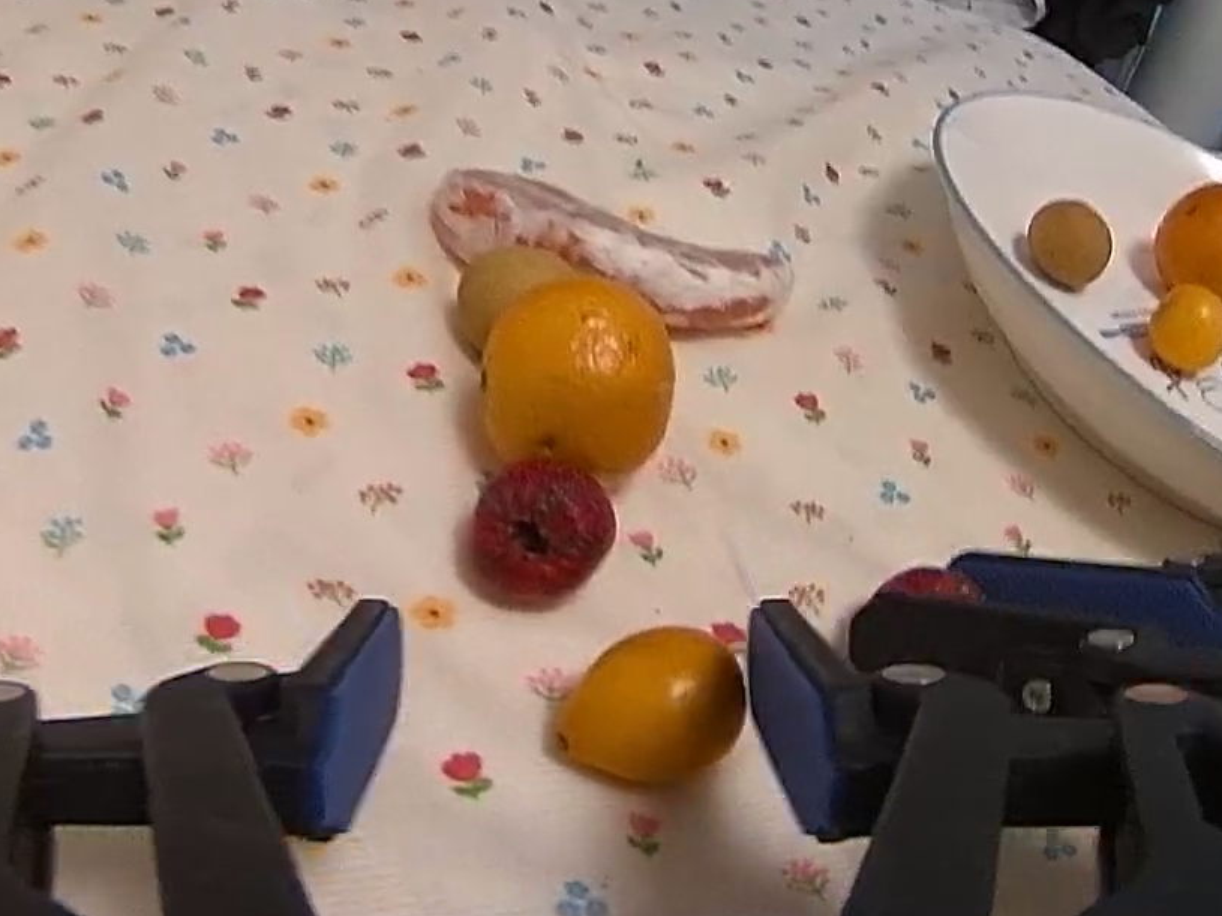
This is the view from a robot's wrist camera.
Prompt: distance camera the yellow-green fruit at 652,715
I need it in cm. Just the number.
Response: 15.9

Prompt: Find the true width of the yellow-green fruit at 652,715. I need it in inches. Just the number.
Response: 1.0

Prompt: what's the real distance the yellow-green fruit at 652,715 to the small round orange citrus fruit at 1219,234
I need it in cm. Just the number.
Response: 26.1

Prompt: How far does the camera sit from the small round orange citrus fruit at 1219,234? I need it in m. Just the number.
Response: 0.311

